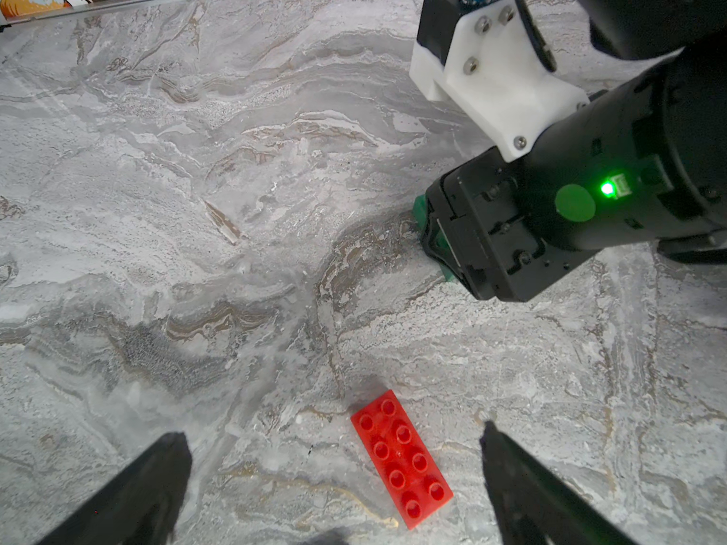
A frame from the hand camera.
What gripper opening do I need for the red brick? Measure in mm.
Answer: approx. 32 millimeters
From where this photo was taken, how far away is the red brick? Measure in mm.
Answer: approx. 192 millimeters
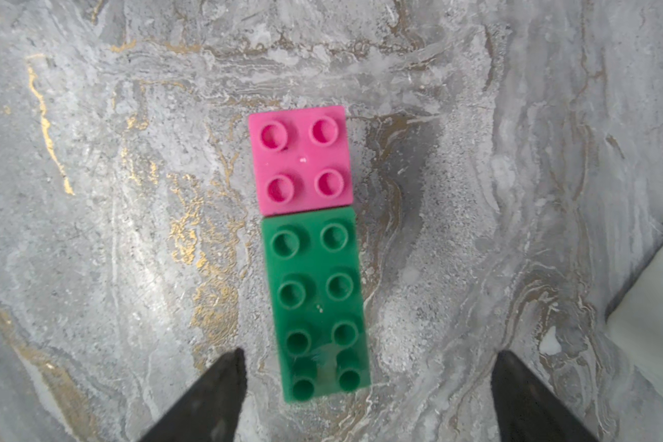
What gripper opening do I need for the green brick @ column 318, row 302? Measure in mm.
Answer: approx. 31 millimeters
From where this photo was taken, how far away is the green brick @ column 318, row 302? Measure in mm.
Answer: approx. 117 millimeters
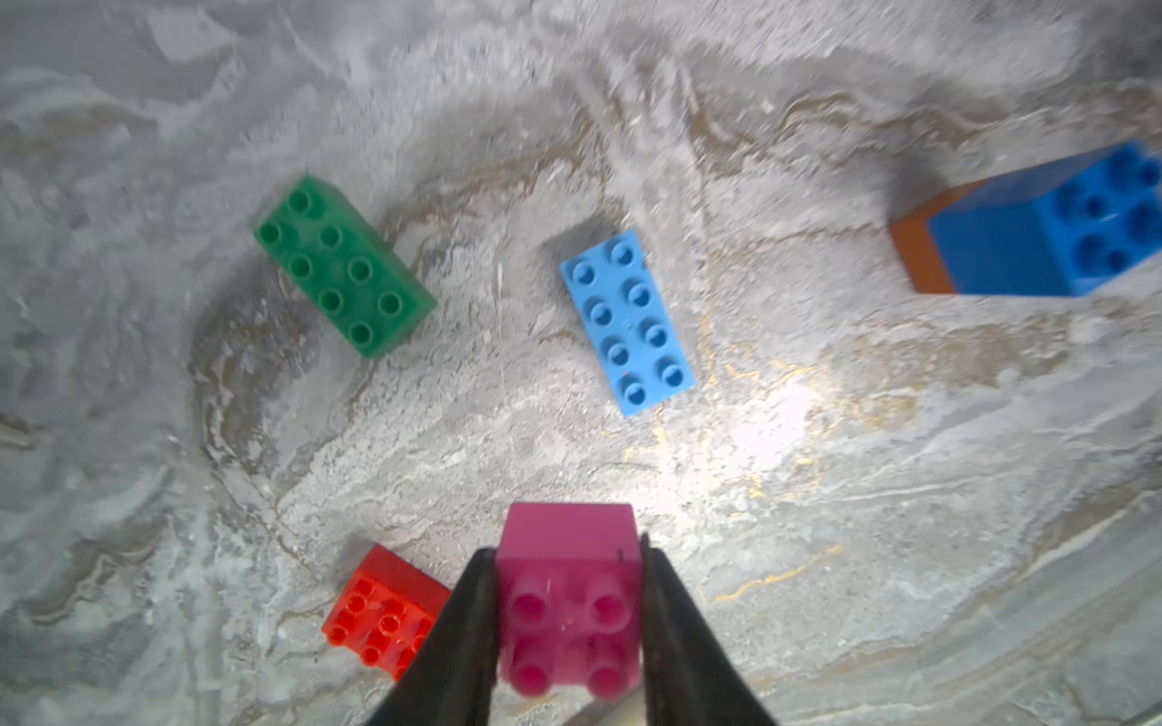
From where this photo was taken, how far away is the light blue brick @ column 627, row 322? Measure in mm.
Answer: approx. 159 millimeters
